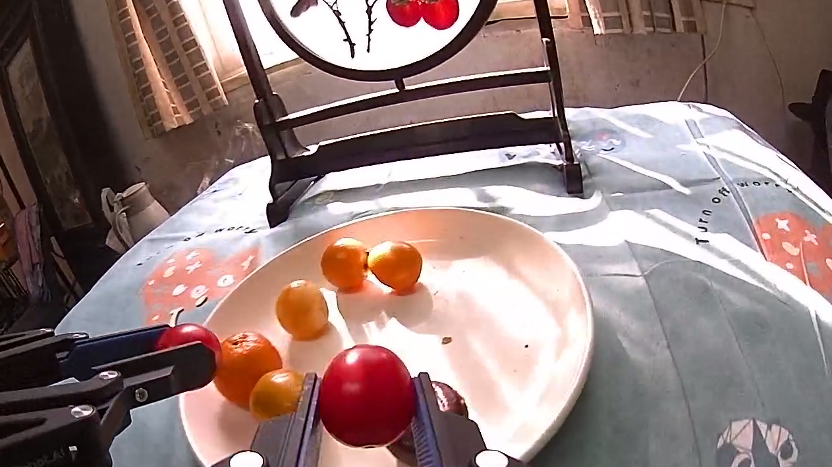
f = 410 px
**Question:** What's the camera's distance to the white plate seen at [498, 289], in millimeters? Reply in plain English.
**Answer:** The white plate seen at [498, 289] appears at a camera distance of 266 mm.

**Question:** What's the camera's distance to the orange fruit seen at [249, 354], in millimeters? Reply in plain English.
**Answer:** The orange fruit seen at [249, 354] appears at a camera distance of 230 mm.

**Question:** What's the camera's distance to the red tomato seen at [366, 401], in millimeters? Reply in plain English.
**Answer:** The red tomato seen at [366, 401] appears at a camera distance of 106 mm.

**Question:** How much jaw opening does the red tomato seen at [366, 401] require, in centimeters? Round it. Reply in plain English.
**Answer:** To grasp the red tomato seen at [366, 401], the gripper must open about 3 cm.

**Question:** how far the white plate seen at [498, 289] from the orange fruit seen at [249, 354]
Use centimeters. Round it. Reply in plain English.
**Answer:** Going straight from the white plate seen at [498, 289] to the orange fruit seen at [249, 354] covers 17 cm.

